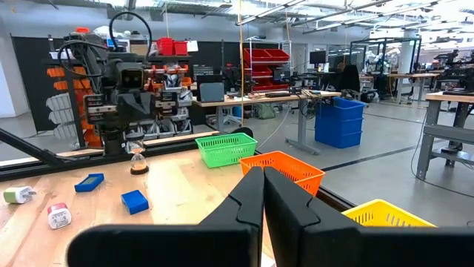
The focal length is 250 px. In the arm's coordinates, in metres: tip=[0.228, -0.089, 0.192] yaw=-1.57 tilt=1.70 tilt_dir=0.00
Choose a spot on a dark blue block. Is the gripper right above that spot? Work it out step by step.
Dark blue block: pixel (135, 202)
Where the gripper would land: below the image
Offset right in the image ≈ -0.213 m
Offset up in the image ≈ 0.305 m
Image right, in the arm's axes = (cos(yaw), sin(yaw)) = (cos(-1.57), sin(-1.57)) = (0.001, -1.000)
Image up, in the arm's axes = (-sin(yaw), cos(yaw)) = (1.000, 0.001)
Move = offset right × image right + offset up × image up = -0.213 × (0.001, -1.000) + 0.305 × (1.000, 0.001) = (0.305, 0.213) m
New position = tip + move = (0.228, -0.089) + (0.305, 0.213) = (0.533, 0.124) m
Distance to move = √(0.305² + 0.213²) = 0.372 m
Lined up (within 0.02 m)? 0.372 ≥ 0.02, so no
